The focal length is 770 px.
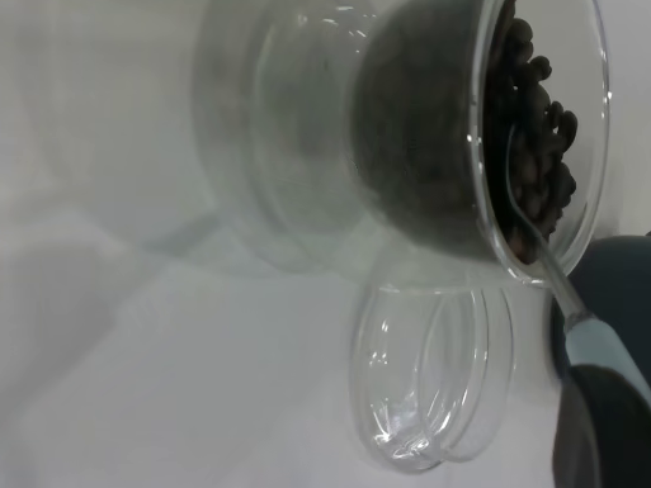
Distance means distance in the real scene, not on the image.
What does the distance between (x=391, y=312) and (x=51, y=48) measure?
15.9cm

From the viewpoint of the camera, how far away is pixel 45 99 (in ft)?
0.597

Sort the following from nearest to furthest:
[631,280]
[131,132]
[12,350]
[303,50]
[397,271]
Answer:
[12,350] → [131,132] → [303,50] → [397,271] → [631,280]

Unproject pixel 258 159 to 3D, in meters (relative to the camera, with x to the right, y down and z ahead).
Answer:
(-0.020, -0.026, 0.234)

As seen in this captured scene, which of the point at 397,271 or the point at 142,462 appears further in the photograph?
the point at 397,271

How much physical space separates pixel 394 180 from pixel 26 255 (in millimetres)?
89

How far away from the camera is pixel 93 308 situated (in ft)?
0.639

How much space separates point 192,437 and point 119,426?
2.6 cm

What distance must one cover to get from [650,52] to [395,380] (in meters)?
0.341

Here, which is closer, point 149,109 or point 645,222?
point 149,109

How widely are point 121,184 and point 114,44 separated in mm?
34

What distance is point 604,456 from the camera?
3.84 inches

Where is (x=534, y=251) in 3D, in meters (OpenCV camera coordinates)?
(0.056, 0.002, 0.207)

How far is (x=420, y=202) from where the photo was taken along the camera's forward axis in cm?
19.3

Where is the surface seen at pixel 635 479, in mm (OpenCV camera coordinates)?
(37, 28, 92)

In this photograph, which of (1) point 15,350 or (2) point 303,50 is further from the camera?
(2) point 303,50

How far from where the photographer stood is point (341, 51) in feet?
0.859

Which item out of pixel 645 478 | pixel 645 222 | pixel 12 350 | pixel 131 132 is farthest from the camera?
pixel 645 222

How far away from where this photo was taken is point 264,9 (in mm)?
234

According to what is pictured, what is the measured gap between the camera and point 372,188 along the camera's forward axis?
20.8cm

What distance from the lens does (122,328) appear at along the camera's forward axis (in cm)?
20.1

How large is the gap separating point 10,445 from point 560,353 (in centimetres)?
30.0

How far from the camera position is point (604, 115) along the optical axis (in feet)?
0.785
